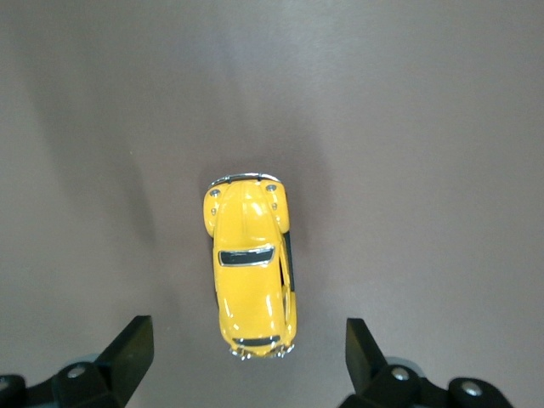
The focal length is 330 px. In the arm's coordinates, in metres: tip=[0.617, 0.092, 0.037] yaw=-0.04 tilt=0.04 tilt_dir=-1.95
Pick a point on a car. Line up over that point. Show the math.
Car: at (250, 276)
Where the gripper would land: (253, 315)
Offset right in the picture ≈ -0.001 m
Offset up in the picture ≈ 0.022 m
Picture right, in the arm's axes = (cos(yaw), sin(yaw)) = (cos(-0.04), sin(-0.04)) = (0.999, -0.040)
Picture up, in the arm's axes = (-sin(yaw), cos(yaw)) = (0.040, 0.999)
Move = offset right × picture right + offset up × picture up = -0.001 × (0.999, -0.040) + 0.022 × (0.040, 0.999) = (0.000, 0.022) m
Target = tip + move = (0.617, 0.092) + (0.000, 0.022) = (0.617, 0.114) m
Length of the move = √(0.000² + 0.022²) = 0.022 m
Lined up before moving (within 0.02 m)? 0.022 ≥ 0.02, so no
